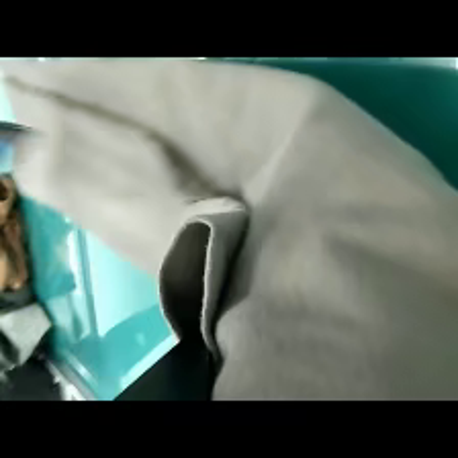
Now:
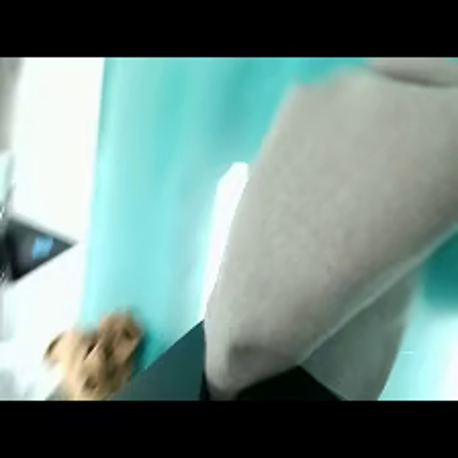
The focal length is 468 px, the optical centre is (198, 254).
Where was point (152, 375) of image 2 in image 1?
on the gripper
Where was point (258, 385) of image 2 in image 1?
on the gripper
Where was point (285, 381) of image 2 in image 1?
on the gripper
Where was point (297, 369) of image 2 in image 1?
on the gripper
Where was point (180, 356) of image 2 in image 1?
on the gripper
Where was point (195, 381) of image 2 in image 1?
on the gripper
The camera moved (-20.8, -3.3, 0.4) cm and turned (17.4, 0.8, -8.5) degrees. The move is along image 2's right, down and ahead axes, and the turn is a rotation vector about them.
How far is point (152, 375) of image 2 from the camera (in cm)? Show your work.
Match in image 1: it moves with the camera, so can't triangulate
Depth by eye ≈ 12.0 cm
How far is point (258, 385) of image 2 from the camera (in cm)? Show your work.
Match in image 1: it moves with the camera, so can't triangulate
Depth by eye ≈ 11.5 cm
